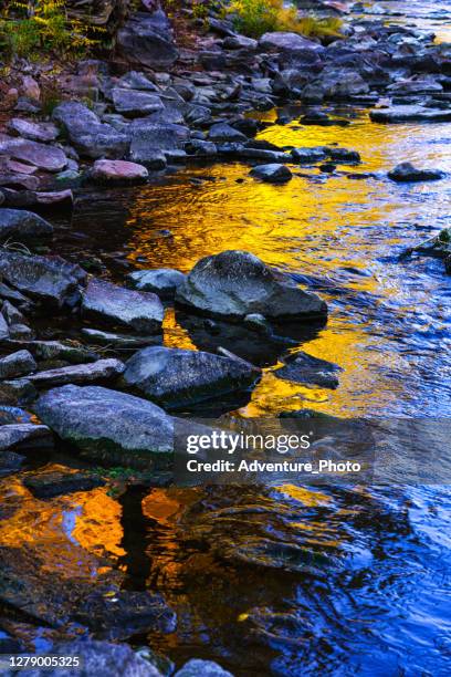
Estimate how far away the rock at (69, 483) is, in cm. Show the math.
Endpoints: (27, 489), (101, 477)
Real span ≈ 34.5 cm
Apparent span = √((101 - 27)² + (489 - 477)²) = 75 px
Focal length ≈ 920 px
Distance from the camera = focal length · real span / apparent span = 920 · 34.5 / 75 = 423.2 cm
